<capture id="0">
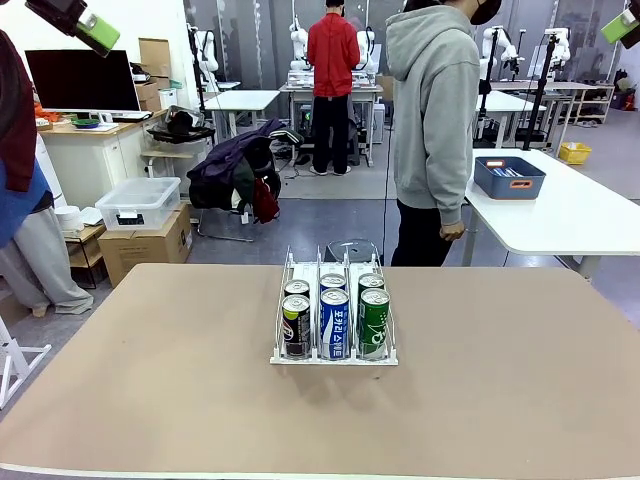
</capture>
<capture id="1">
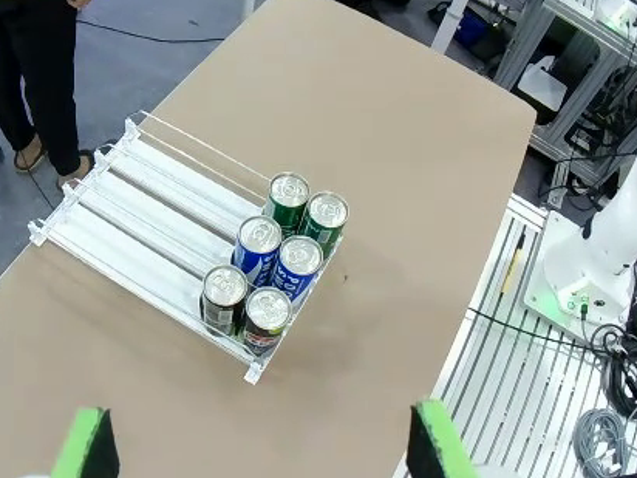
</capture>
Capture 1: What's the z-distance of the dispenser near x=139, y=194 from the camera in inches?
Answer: Approximately 31.1in.
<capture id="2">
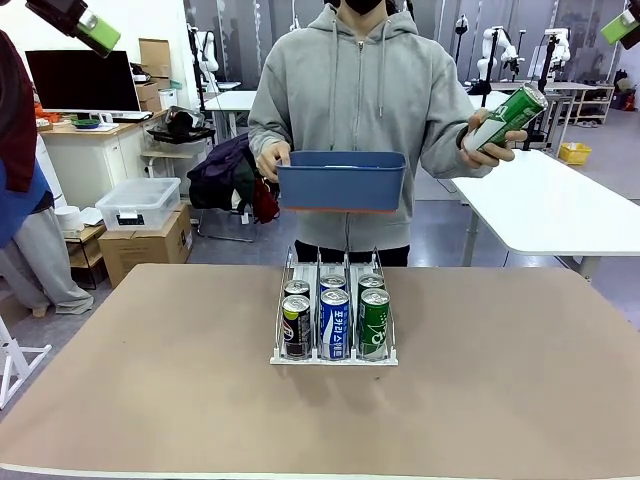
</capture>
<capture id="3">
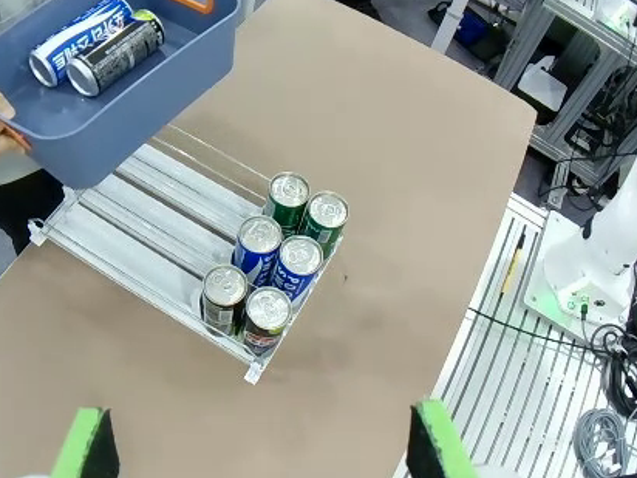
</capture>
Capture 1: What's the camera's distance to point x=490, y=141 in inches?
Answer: Approximately 39.5in.
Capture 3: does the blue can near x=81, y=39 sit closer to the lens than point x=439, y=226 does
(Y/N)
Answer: Y.
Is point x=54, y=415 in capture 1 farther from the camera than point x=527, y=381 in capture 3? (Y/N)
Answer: N.
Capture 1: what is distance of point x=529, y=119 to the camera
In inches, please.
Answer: Approximately 41.8in.
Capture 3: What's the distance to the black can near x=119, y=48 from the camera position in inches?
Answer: Approximately 22.7in.
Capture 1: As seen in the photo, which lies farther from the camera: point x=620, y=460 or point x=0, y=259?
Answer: Point x=0, y=259.
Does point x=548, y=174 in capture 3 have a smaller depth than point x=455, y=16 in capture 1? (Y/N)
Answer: N.
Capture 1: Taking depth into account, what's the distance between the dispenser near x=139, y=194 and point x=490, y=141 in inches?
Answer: Approximately 25.1in.
